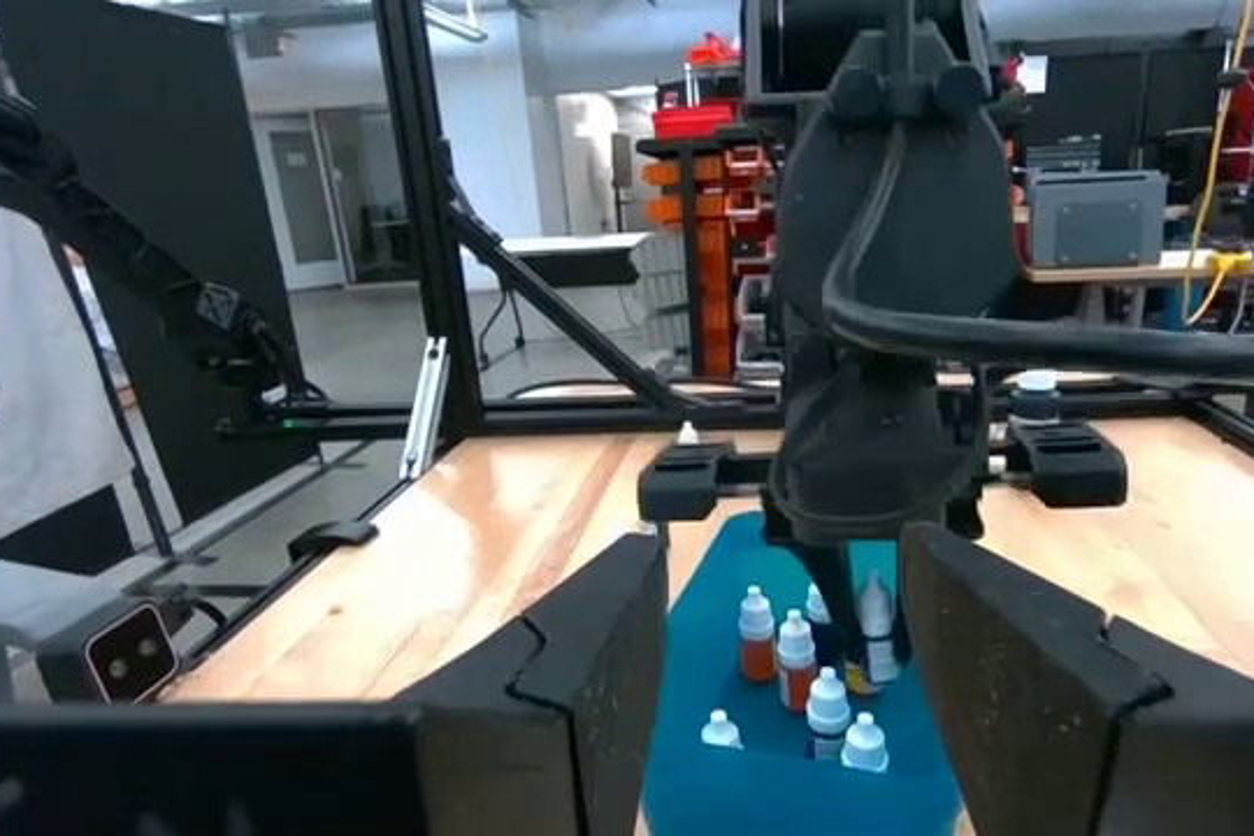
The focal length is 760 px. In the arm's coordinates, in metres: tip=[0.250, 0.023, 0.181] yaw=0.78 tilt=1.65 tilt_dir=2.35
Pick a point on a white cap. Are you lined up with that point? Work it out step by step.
White cap: pixel (862, 755)
Going straight down, the gripper lands: below the image
Offset right in the image ~ 0.034 m
Offset up in the image ~ 0.141 m
Image right, in the arm's axes = (cos(yaw), sin(yaw)) = (cos(0.78), sin(0.78)) = (0.711, 0.703)
Image up, in the arm's axes = (-sin(yaw), cos(yaw)) = (-0.703, 0.711)
Move = offset right * image right + offset up * image up = 0.034 * (0.711, 0.703) + 0.141 * (-0.703, 0.711) = (-0.075, 0.124) m
New position = tip + move = (0.250, 0.023) + (-0.075, 0.124) = (0.175, 0.147) m
Length of the move = sqrt((-0.075)**2 + 0.124**2) = 0.145 m
Lined up (within 0.02 m)? 0.145 >= 0.02, so no
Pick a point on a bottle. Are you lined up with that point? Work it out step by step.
Bottle: pixel (760, 628)
Going straight down, the gripper lands: below the image
Offset right in the image ~ -0.001 m
Offset up in the image ~ 0.236 m
Image right, in the arm's axes = (cos(yaw), sin(yaw)) = (cos(0.78), sin(0.78)) = (0.711, 0.703)
Image up, in the arm's axes = (-sin(yaw), cos(yaw)) = (-0.703, 0.711)
Move = offset right * image right + offset up * image up = -0.001 * (0.711, 0.703) + 0.236 * (-0.703, 0.711) = (-0.167, 0.167) m
New position = tip + move = (0.250, 0.023) + (-0.167, 0.167) = (0.083, 0.190) m
Length of the move = sqrt((-0.167)**2 + 0.167**2) = 0.236 m
Lined up (within 0.02 m)? 0.236 >= 0.02, so no
